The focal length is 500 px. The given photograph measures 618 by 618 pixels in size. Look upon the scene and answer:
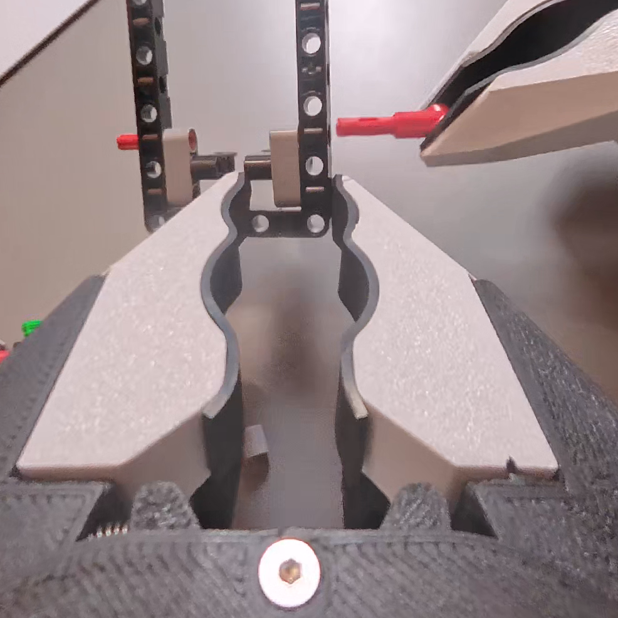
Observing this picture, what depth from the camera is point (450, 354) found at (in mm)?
83

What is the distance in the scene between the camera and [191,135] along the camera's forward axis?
0.458 feet

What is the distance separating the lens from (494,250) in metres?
0.167

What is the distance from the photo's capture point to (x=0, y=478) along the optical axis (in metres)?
0.065

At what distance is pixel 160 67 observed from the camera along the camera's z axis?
0.134 metres

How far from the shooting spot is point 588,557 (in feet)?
0.202
